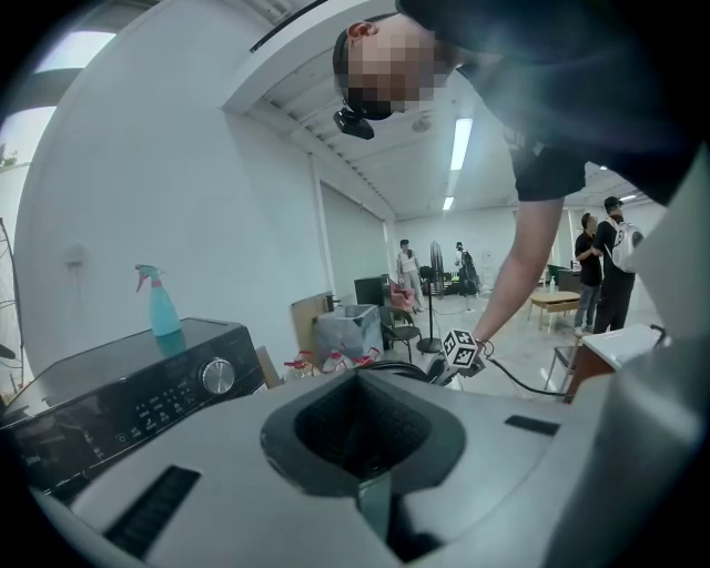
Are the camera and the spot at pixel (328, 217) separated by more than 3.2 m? No
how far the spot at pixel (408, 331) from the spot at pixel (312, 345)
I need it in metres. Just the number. 1.17
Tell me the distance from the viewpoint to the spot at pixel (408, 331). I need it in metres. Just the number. 1.97
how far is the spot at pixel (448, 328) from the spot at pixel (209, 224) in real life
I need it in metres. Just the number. 3.29
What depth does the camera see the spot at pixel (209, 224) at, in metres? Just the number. 0.85
